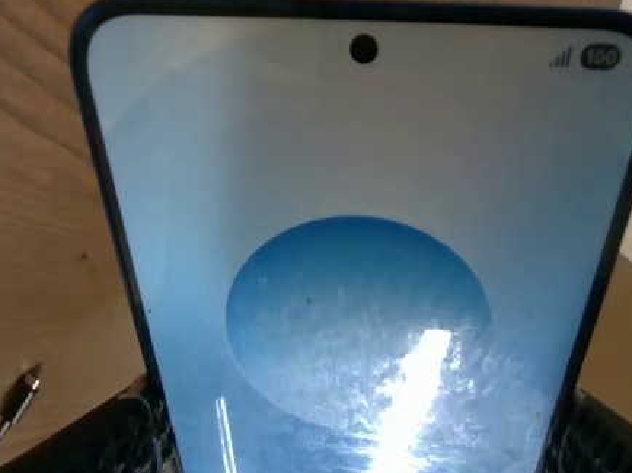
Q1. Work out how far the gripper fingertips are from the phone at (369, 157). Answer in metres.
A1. 0.054 metres.

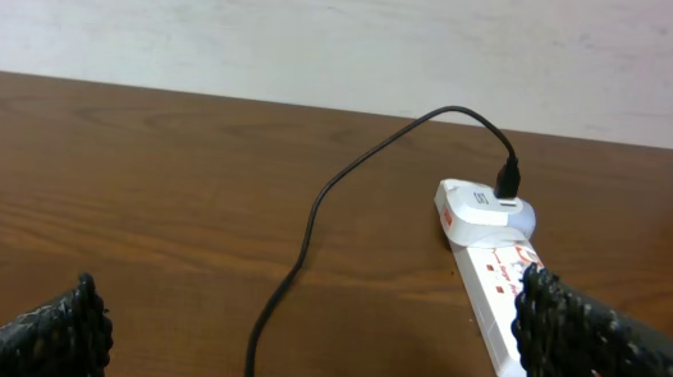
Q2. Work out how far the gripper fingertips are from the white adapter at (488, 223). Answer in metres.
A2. 0.274 metres.

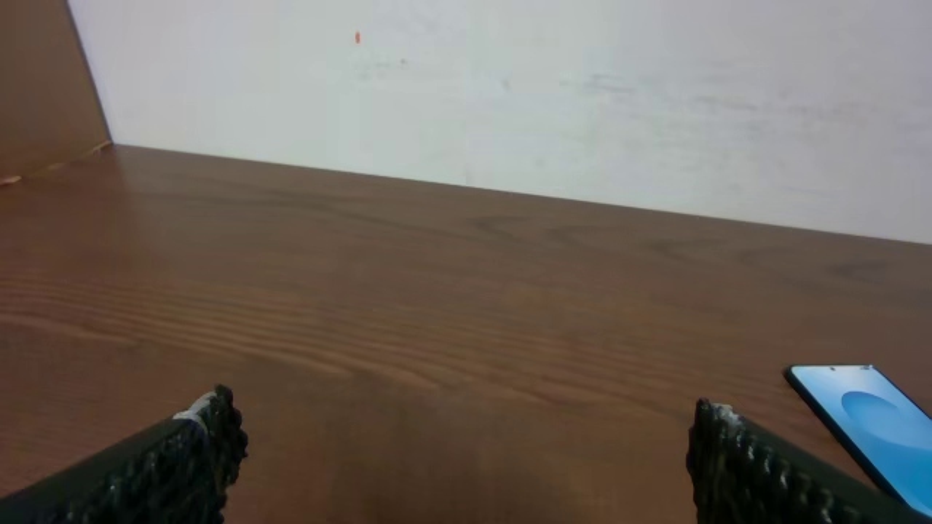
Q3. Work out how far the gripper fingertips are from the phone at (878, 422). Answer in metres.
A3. 0.365 metres.

